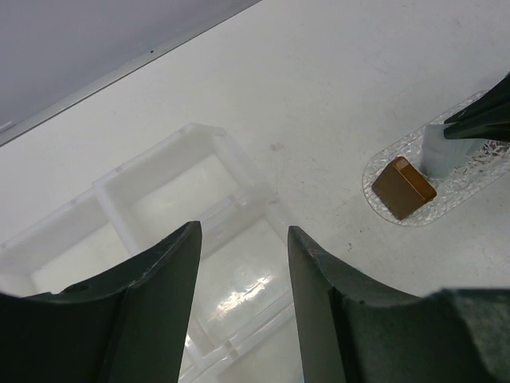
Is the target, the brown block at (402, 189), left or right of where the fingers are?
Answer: right
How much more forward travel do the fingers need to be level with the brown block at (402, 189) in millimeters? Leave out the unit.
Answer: 153
